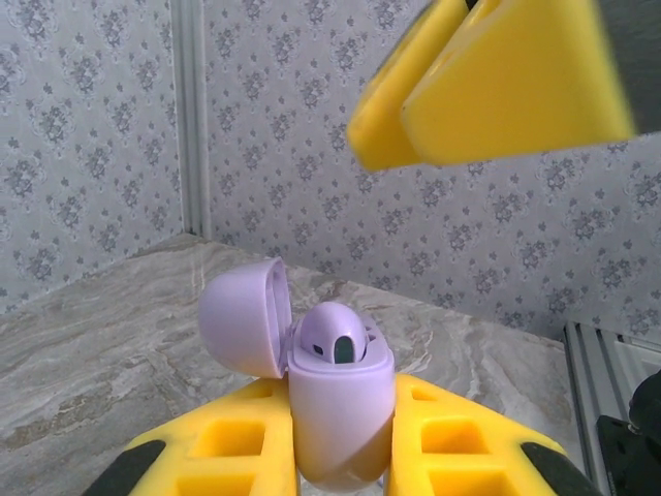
Relative to the camera, the spot at pixel 411,466 sits at a depth of 6 cm.
Relative to the camera, the spot at pixel 437,241 sits at a depth of 70 cm.
Relative to the camera, the spot at pixel 93,131 sits at a depth of 62 cm.
Relative to the camera, the spot at pixel 397,335 sits at a depth of 58 cm.
Relative to the camera, the spot at pixel 355,476 sits at a depth of 7 cm.
Relative to the camera, the spot at pixel 129,353 sits at a depth of 49 cm.
The depth of the spot at pixel 108,368 is 46 cm.
The vector from the spot at pixel 437,241 to the spot at pixel 355,476 has a length of 66 cm.
